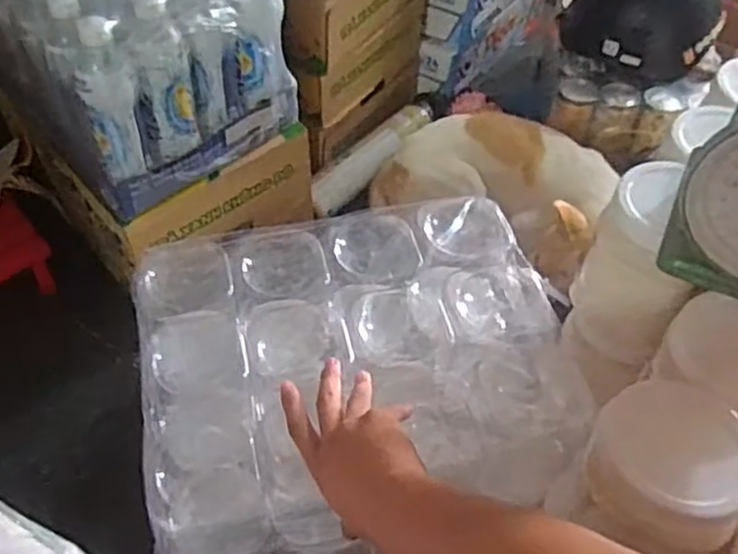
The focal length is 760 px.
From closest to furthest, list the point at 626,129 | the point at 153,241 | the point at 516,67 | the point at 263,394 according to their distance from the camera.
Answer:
1. the point at 263,394
2. the point at 153,241
3. the point at 626,129
4. the point at 516,67

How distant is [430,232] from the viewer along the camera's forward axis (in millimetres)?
781

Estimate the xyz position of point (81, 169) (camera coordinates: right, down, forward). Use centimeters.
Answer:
(-34.8, -13.0, 88.0)

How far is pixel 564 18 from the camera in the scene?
47.05 inches

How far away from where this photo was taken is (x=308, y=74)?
1.046 m

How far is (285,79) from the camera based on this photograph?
35.45 inches

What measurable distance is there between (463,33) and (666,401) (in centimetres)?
84.0

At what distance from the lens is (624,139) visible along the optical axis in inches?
44.16

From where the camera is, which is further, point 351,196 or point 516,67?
point 516,67

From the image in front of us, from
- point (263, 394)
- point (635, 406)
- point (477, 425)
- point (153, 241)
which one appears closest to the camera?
point (635, 406)

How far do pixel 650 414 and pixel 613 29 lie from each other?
0.752 meters

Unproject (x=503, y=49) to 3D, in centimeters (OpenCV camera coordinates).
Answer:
(24.6, -42.1, 140.7)

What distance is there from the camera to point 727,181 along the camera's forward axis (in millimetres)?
535

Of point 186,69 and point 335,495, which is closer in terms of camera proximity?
point 335,495

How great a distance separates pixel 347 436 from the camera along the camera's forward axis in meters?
0.568

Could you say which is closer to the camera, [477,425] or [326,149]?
[477,425]

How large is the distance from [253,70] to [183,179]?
0.503 feet

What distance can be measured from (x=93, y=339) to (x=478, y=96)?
766mm

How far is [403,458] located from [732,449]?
20.5 cm

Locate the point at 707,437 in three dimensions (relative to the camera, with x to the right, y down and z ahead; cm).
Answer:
(21.5, 10.2, 51.7)

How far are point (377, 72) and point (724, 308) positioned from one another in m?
0.739

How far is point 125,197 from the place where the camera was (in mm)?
830

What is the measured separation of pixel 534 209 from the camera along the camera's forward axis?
1086 mm
